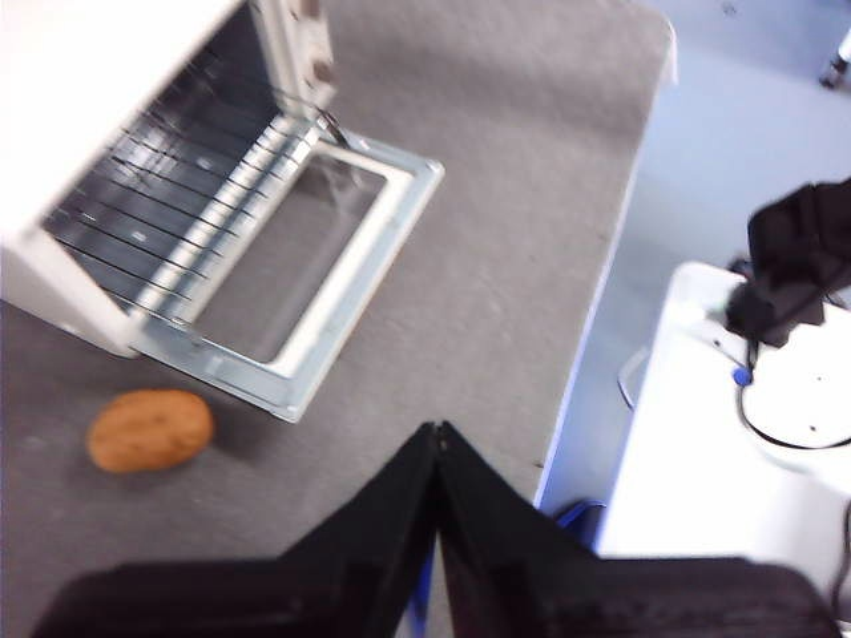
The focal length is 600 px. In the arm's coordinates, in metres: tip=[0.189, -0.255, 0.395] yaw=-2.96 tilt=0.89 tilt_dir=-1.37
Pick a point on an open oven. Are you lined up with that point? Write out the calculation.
Open oven: at (80, 68)
Where the gripper would land if lowered straight down: (449, 619)
Gap right in the picture ≈ -0.253 m
Gap up in the picture ≈ 0.333 m
Picture right, in the arm's axes = (cos(yaw), sin(yaw)) = (cos(-2.96), sin(-2.96)) = (-0.984, -0.181)
Picture up, in the arm's axes = (-sin(yaw), cos(yaw)) = (0.181, -0.984)
Move = gap right * picture right + gap up * picture up = -0.253 * (-0.984, -0.181) + 0.333 * (0.181, -0.984) = (0.309, -0.282) m
Goal = tip + move = (0.189, -0.255) + (0.309, -0.282) = (0.498, -0.537) m
Distance to move = sqrt(0.309^2 + (-0.282)^2) = 0.418 m
Lined up (within 0.02 m)? 0.418 >= 0.02, so no
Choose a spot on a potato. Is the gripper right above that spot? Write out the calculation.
Potato: at (150, 428)
Where the gripper would land if lowered straight down: (449, 619)
Gap right in the picture ≈ -0.231 m
Gap up in the picture ≈ 0.132 m
Picture right, in the arm's axes = (cos(yaw), sin(yaw)) = (cos(-2.96), sin(-2.96)) = (-0.984, -0.181)
Picture up, in the arm's axes = (-sin(yaw), cos(yaw)) = (0.181, -0.984)
Move = gap right * picture right + gap up * picture up = -0.231 * (-0.984, -0.181) + 0.132 * (0.181, -0.984) = (0.251, -0.088) m
Goal = tip + move = (0.189, -0.255) + (0.251, -0.088) = (0.440, -0.343) m
Distance to move = sqrt(0.251^2 + (-0.088)^2) = 0.266 m
Lined up (within 0.02 m)? 0.266 >= 0.02, so no
